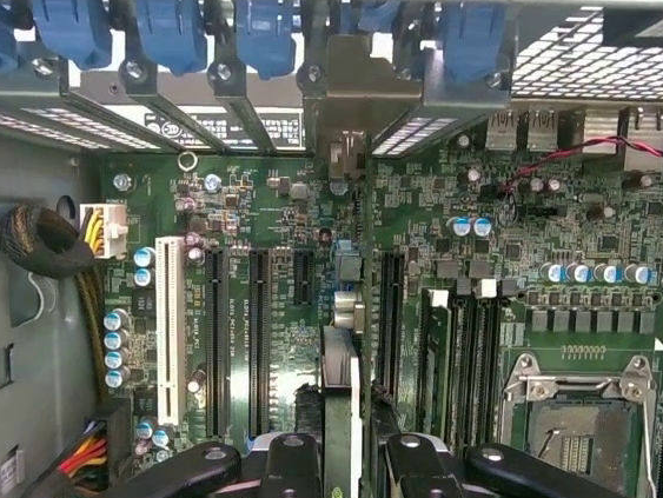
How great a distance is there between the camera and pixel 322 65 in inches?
4.12

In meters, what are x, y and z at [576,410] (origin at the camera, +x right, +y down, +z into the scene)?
(0.119, 0.079, 0.227)

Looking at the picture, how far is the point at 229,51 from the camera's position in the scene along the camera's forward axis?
10.1 cm

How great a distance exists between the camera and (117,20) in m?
0.10

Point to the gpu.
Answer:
(339, 394)

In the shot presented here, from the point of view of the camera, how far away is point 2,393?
15.4 cm

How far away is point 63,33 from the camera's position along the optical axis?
8.9 centimetres

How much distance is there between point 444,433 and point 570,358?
0.233ft

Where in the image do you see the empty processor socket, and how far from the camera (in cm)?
(581, 422), 22.8 cm

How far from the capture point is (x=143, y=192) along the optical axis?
0.21m

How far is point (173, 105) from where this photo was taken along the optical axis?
0.12 m

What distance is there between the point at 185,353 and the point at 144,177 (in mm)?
84

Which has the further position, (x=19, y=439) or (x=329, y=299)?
(x=329, y=299)

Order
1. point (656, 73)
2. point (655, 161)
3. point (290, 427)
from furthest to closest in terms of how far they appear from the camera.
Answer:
point (290, 427) → point (655, 161) → point (656, 73)

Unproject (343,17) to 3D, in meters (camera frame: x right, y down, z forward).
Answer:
(0.002, -0.049, 0.099)

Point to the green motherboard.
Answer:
[504,205]

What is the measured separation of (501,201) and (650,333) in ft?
0.33

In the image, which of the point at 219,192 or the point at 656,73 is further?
the point at 219,192

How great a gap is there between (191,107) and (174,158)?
3.64 inches

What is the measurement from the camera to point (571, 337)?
226 millimetres
